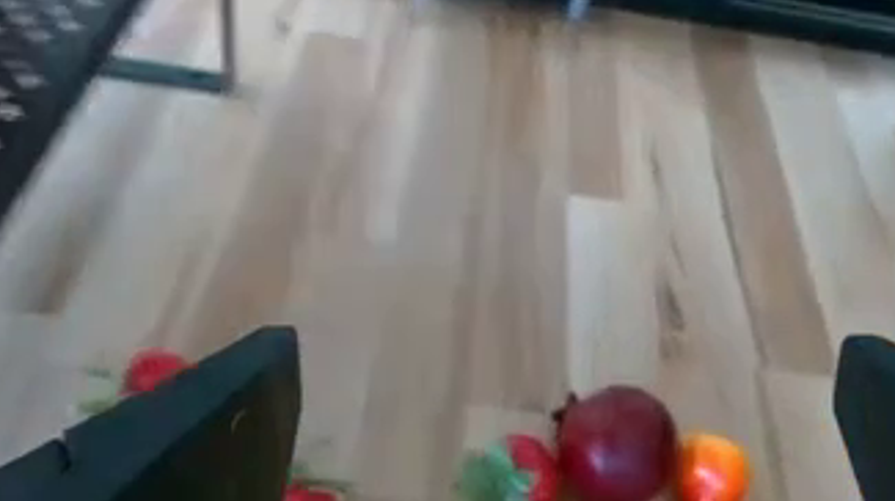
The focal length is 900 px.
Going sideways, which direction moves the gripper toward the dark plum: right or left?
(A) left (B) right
(B)
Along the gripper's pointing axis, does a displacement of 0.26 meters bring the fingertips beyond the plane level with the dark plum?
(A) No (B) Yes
(B)
